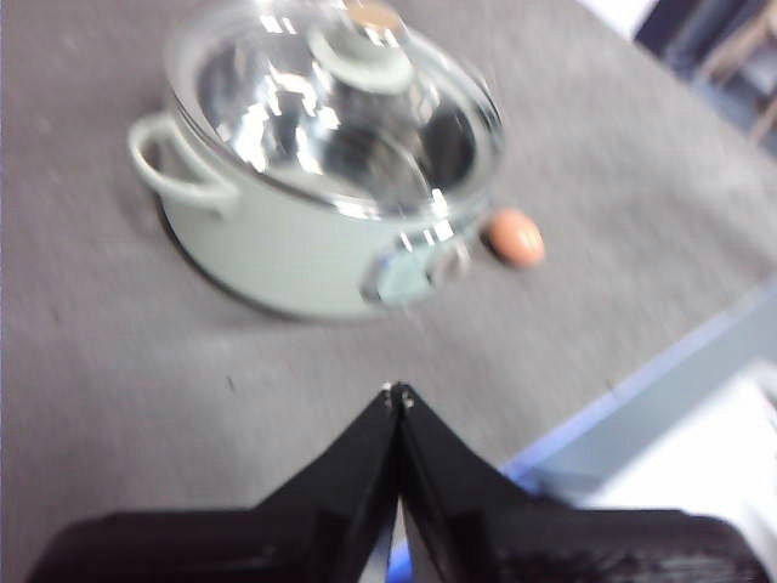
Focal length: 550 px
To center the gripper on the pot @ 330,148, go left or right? left
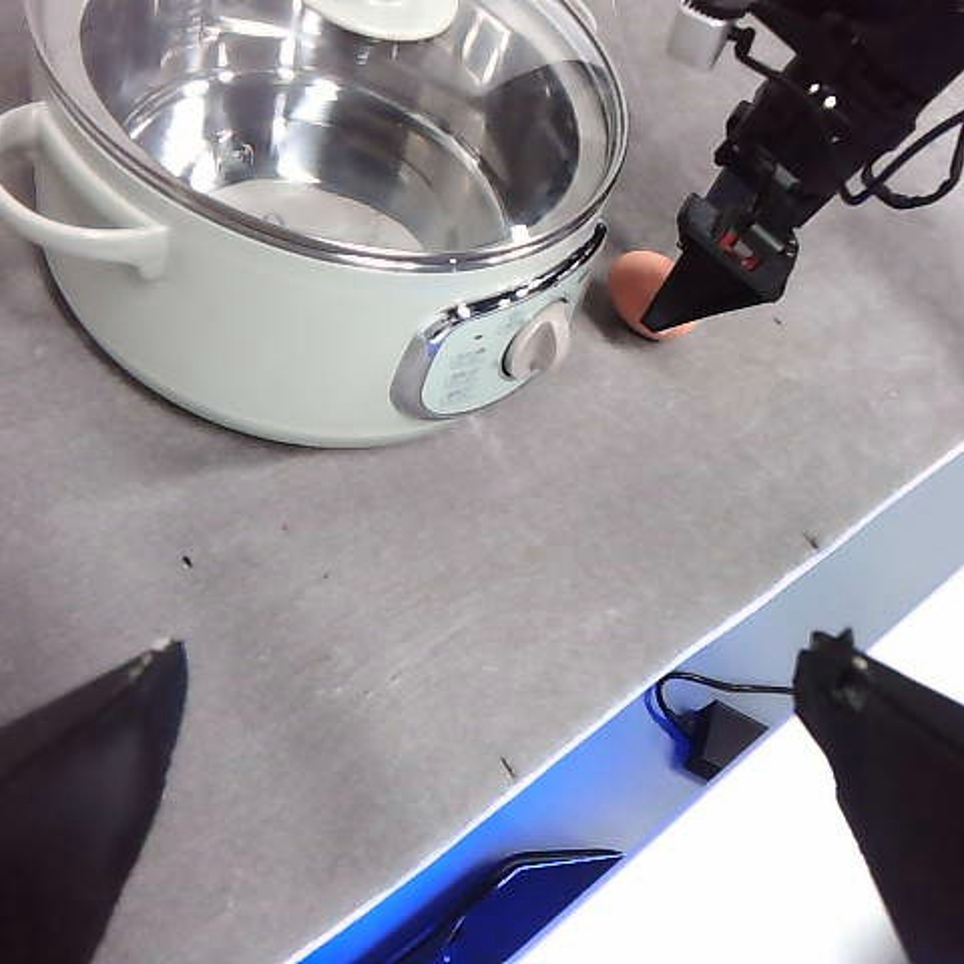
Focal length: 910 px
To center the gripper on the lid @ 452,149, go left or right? left
